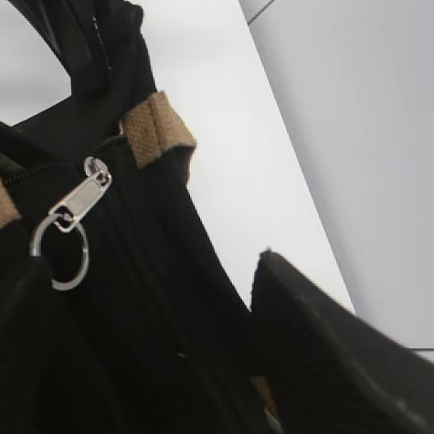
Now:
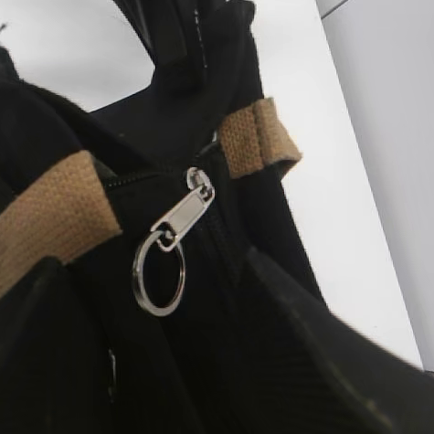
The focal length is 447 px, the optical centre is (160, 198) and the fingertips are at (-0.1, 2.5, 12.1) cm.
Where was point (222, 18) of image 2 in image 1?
[117, 23]
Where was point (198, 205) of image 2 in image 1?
[96, 189]
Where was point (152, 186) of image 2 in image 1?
[51, 175]
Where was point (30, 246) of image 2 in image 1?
out of view
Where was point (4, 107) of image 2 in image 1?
out of view
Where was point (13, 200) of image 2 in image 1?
out of view
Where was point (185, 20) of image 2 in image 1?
[86, 27]
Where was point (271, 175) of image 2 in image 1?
[169, 161]
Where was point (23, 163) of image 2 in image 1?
out of view
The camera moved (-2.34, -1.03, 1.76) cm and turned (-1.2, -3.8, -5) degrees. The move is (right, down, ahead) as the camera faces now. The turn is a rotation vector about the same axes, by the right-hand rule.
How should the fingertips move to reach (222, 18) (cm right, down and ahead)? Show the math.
Same point in image 1: (117, 23)
Lens distortion: small
Corrected for the turn = (117, 23) rotated by (1.2, 3.8, 5) degrees = (162, 11)
Parallax in x = 162 - 222 = -60 px
Pixels from centre = 162 - 160 = 2 px
Depth = (focal length · move right - pixels from centre · move ahead) / parallax = (447 · (-2.34) - 2 · 1.76) / (-60) = (-1045.98 - 3.52) / (-60) = -1049.5 / (-60) = 17.5 cm
Right of the camera = (x - centre x) · depth / focal length = (222 - 160) · 17.5 / 447 = 2.4 cm
Down from the camera = (y - centre y) · depth / focal length = (18 - 198) · 17.5 / 447 = -7.0 cm
Offset = (right, down, depth) - fingertips = (2.4, -7.0, 17.5) - (-0.1, 2.5, 12.1) = (2.5, -9.5, 5.4) cm
Is that point where the fingertips would close? no
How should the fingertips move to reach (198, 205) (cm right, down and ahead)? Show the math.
Same point in image 1: (96, 189)
Lens distortion: small
Corrected for the turn = (96, 189) rotated by (1.2, 3.8, 5) degrees = (127, 176)
Parallax in x = 127 - 198 = -71 px
Pixels from centre = 127 - 160 = -33 px
Depth = (focal length · move right - pixels from centre · move ahead) / parallax = (447 · (-2.34) - (-33) · 1.76) / (-71) = (-1045.98 - (-58.08)) / (-71) = -987.9 / (-71) = 13.9 cm
Right of the camera = (x - centre x) · depth / focal length = (198 - 160) · 13.9 / 447 = 1.2 cm
Down from the camera = (y - centre y) · depth / focal length = (205 - 198) · 13.9 / 447 = 0.2 cm
Offset = (right, down, depth) - fingertips = (1.2, 0.2, 13.9) - (-0.1, 2.5, 12.1) = (1.3, -2.3, 1.8) cm
Is that point where the fingertips would close? no
